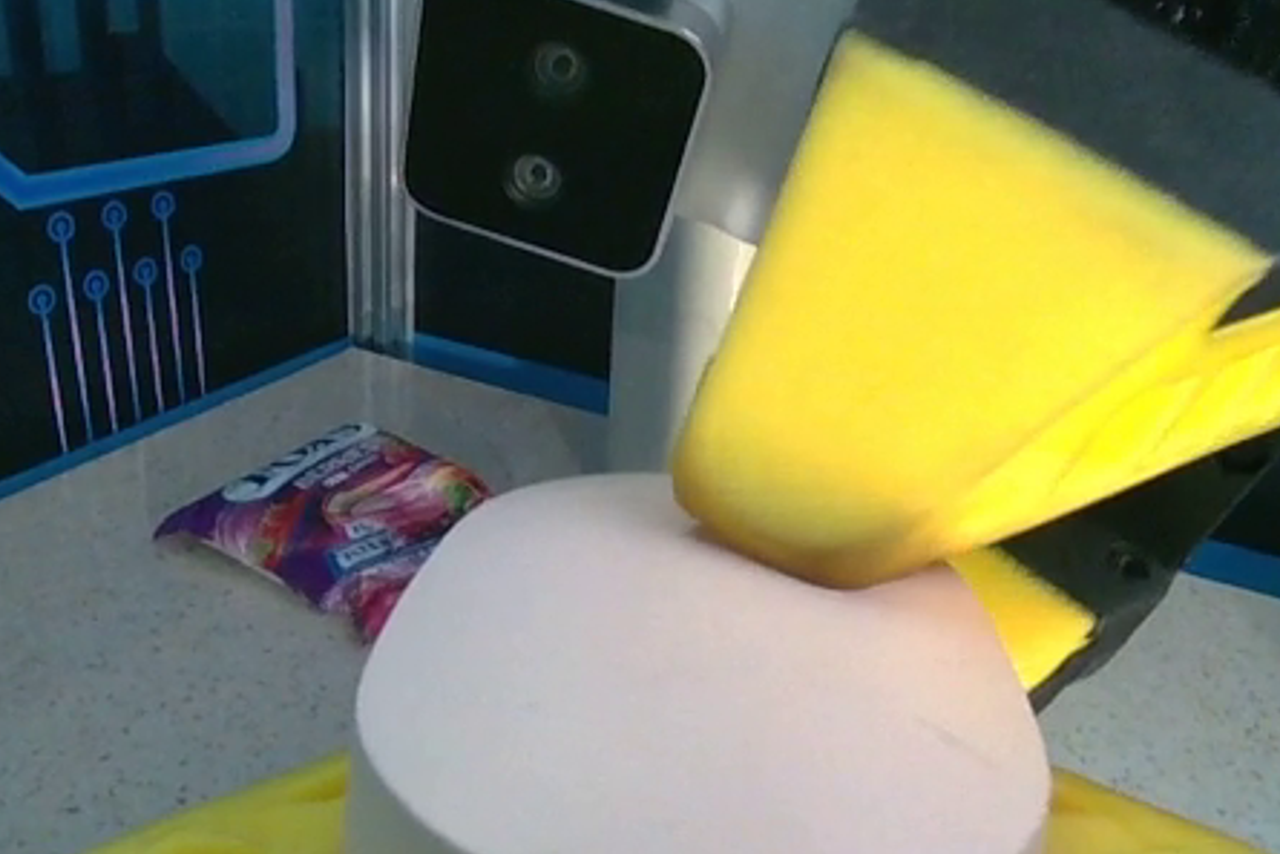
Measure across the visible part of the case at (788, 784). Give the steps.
Actual size: about 3.6 cm
Endpoints: (349, 784), (1051, 784)
Size in pixels = 1051 - 349 = 702 px
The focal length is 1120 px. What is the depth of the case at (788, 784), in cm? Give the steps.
Distance = focal length * actual size / size in pixels = 1120 * 3.6 / 702 = 5.7 cm
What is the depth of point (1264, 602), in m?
0.616
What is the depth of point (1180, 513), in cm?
14.2
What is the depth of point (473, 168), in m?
0.165
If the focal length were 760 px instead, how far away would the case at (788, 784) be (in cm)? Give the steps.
Distance = focal length * actual size / size in pixels = 760 * 3.6 / 702 = 3.9 cm
